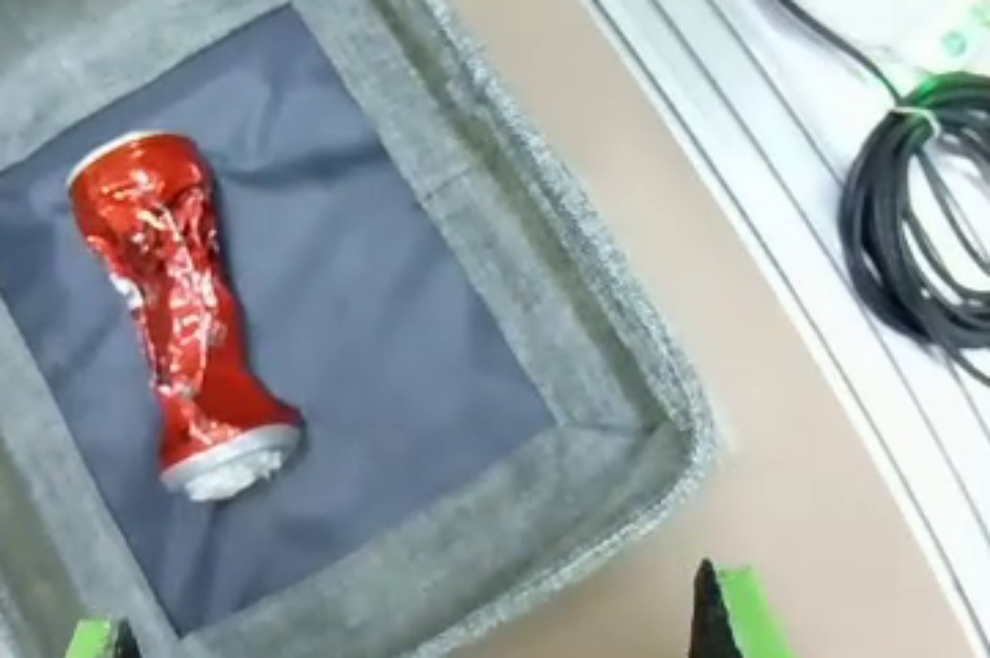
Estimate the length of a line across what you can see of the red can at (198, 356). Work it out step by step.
Actual size ~ 12.7 cm
Opposite edges: (118, 141), (246, 486)
Size in pixels = sqrt((246 - 118)**2 + (486 - 141)**2) = 368 px
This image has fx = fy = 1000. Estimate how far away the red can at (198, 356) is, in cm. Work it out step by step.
Distance from the camera = focal length * actual size / size in pixels = 1000 * 12.7 / 368 = 34.5 cm
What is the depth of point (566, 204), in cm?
28.9
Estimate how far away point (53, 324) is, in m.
0.377
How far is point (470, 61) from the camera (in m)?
0.299
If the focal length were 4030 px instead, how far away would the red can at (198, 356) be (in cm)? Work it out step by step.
Distance from the camera = focal length * actual size / size in pixels = 4030 * 12.7 / 368 = 139.1 cm
